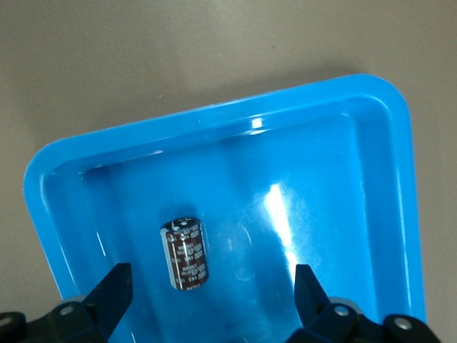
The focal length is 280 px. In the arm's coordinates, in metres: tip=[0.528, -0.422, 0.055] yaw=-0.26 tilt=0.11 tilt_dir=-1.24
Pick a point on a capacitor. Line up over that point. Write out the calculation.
Capacitor: at (181, 234)
Spot straight below the gripper: (213, 237)
Offset right in the picture ≈ -0.022 m
Offset up in the picture ≈ 0.015 m
Picture right, in the arm's axes = (cos(yaw), sin(yaw)) = (cos(-0.26), sin(-0.26)) = (0.966, -0.257)
Picture up, in the arm's axes = (-sin(yaw), cos(yaw)) = (0.257, 0.966)
Move = offset right × picture right + offset up × picture up = -0.022 × (0.966, -0.257) + 0.015 × (0.257, 0.966) = (-0.017, 0.020) m
Goal = tip + move = (0.528, -0.422) + (-0.017, 0.020) = (0.511, -0.402) m
Length of the move = √((-0.017)² + 0.020²) = 0.026 m
Already lined up (within 0.02 m)? 0.026 ≥ 0.02, so no
